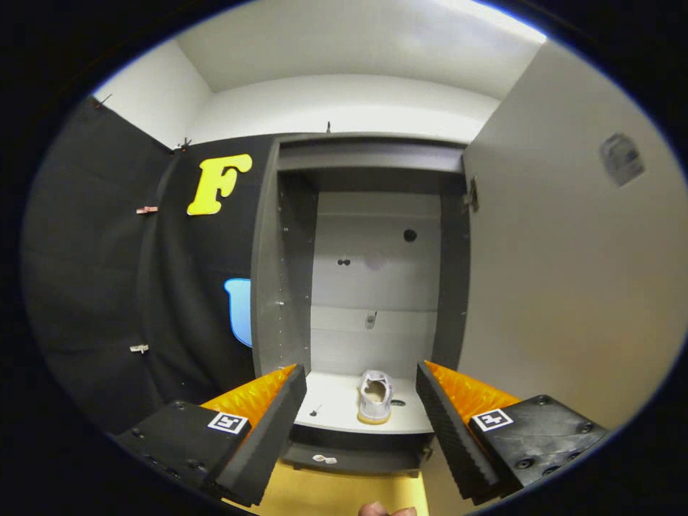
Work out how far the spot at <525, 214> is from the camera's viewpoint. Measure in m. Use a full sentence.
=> Looking through the camera, the spot at <525, 214> is about 0.185 metres away.
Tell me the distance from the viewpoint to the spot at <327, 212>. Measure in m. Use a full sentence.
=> By my estimate, the spot at <327, 212> is 0.643 metres from the camera.
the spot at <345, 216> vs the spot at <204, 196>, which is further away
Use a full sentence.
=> Given the spot at <345, 216> and the spot at <204, 196>, the farther one from the lens is the spot at <204, 196>.
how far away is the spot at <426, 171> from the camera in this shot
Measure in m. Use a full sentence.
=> Relative to the camera, the spot at <426, 171> sits at a depth of 0.379 metres.
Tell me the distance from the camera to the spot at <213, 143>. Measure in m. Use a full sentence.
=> The distance from the camera to the spot at <213, 143> is 0.835 metres.
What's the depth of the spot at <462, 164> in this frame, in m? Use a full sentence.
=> The spot at <462, 164> has a depth from the camera of 0.353 metres.
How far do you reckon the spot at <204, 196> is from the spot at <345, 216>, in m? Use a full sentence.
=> The real-world distance between the spot at <204, 196> and the spot at <345, 216> is approximately 0.607 metres.
